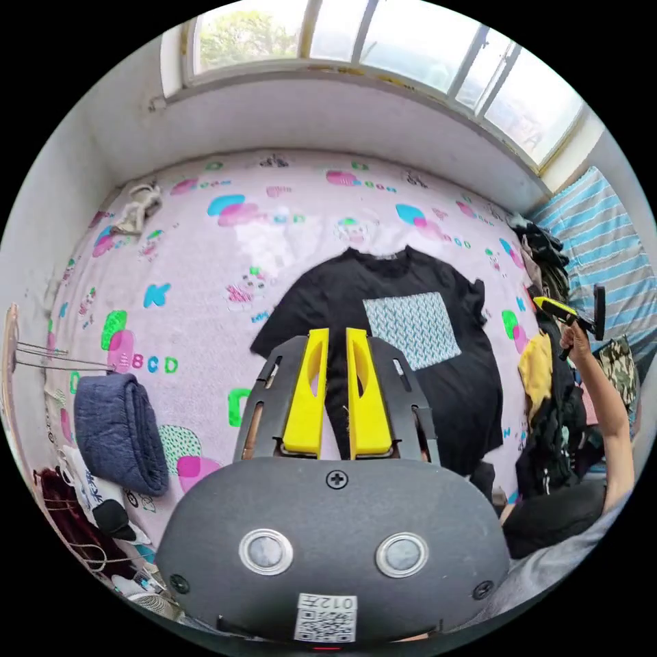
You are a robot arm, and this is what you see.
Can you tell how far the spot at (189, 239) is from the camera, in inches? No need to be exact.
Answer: About 20 inches.
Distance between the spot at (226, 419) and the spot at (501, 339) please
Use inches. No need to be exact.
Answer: The distance is about 39 inches.
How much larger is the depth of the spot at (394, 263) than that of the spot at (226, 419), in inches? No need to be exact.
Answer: 8 inches more distance.
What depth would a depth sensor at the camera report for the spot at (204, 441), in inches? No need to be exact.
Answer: 15 inches from the camera.
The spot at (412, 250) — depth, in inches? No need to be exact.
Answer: Somewhere near 24 inches.
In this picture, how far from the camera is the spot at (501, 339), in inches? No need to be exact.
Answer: 24 inches, roughly.
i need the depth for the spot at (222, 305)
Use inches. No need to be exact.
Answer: 19 inches from the camera.
